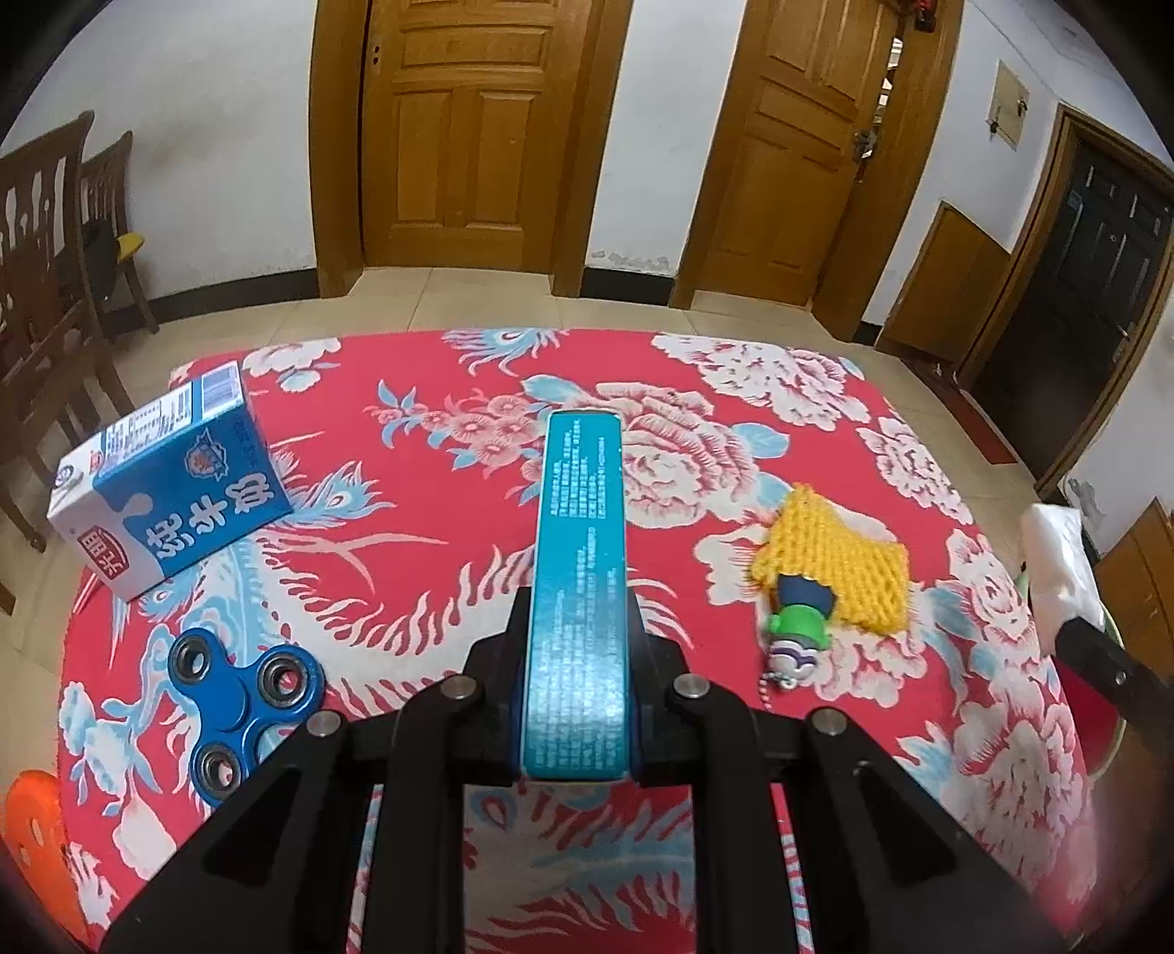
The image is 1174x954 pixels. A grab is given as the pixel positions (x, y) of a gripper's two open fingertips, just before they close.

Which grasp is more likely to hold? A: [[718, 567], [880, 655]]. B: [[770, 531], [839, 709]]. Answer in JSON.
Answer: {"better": "A", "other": "finger_hits_object"}

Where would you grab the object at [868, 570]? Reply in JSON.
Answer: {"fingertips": [[856, 520], [859, 660]]}

